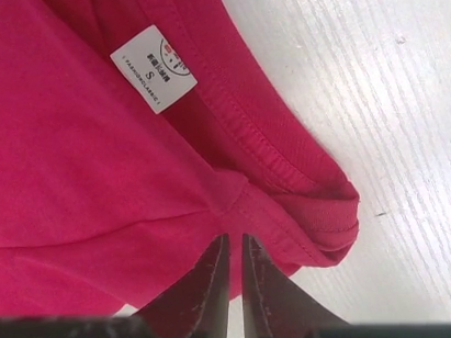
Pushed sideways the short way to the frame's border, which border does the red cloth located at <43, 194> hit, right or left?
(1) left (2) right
(1)
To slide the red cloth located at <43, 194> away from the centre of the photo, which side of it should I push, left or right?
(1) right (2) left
(1)
